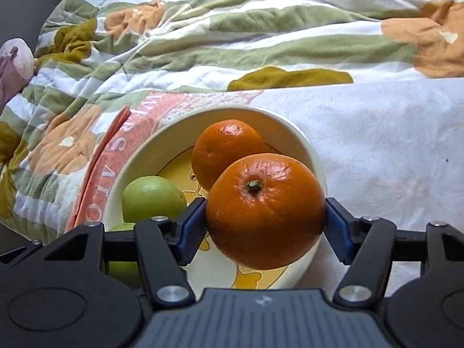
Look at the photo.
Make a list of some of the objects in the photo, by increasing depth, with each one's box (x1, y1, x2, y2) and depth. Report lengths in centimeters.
1. green lime: [121, 176, 187, 222], 22.8 cm
2. white bowl: [103, 106, 327, 296], 30.1 cm

